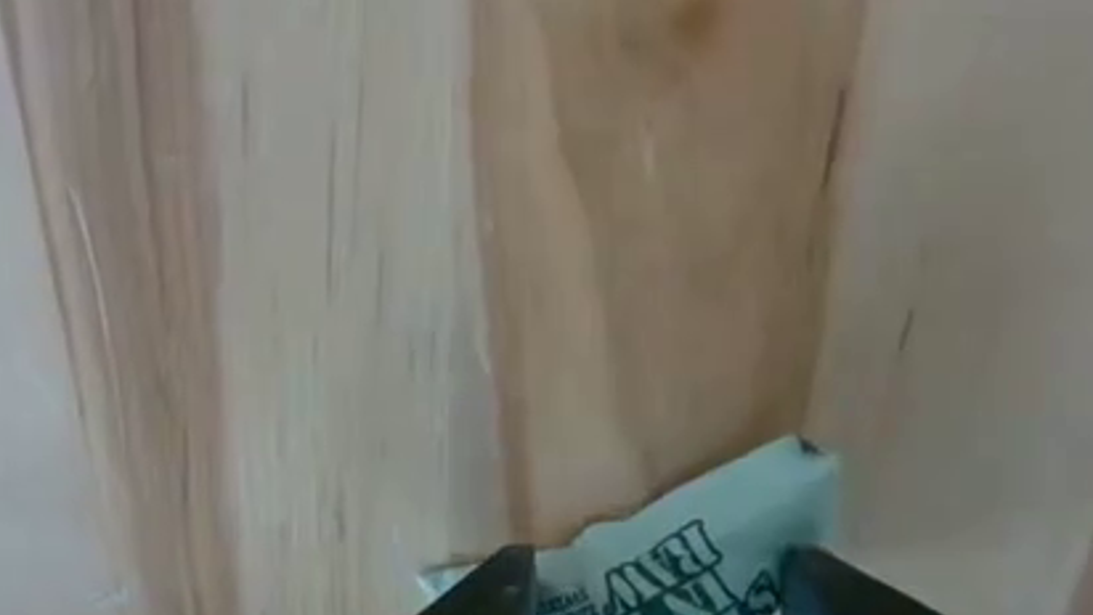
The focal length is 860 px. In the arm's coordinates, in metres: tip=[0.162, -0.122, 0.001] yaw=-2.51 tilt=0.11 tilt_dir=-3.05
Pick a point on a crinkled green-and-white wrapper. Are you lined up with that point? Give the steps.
Crinkled green-and-white wrapper: at (659, 584)
Going straight down, the gripper lands at: (664, 583)
Gap right in the picture ≈ -0.001 m
Gap up in the picture ≈ -0.001 m
Picture right, in the arm's axes = (cos(yaw), sin(yaw)) = (cos(-2.51), sin(-2.51)) = (-0.807, -0.590)
Picture up, in the arm's axes = (-sin(yaw), cos(yaw)) = (0.590, -0.807)
Move = gap right × picture right + gap up × picture up = -0.001 × (-0.807, -0.590) + (-0.001) × (0.590, -0.807) = (0.000, 0.001) m
Goal = tip + move = (0.162, -0.122) + (0.000, 0.001) = (0.162, -0.121) m
Length of the move = √(0.000² + 0.001²) = 0.001 m
Lined up (within 0.02 m)? 0.001 < 0.02, so yes
